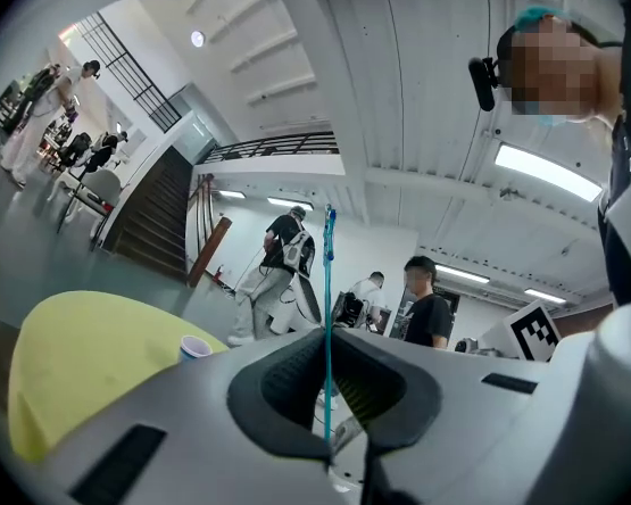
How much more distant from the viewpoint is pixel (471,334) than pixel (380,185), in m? 1.16
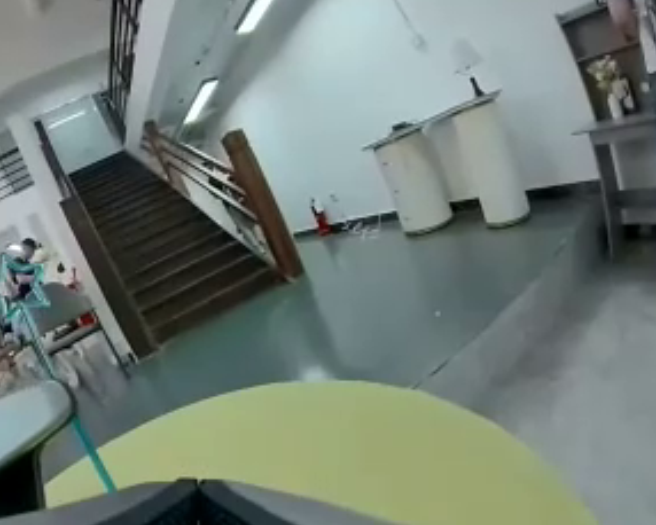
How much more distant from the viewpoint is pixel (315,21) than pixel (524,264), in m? 1.39
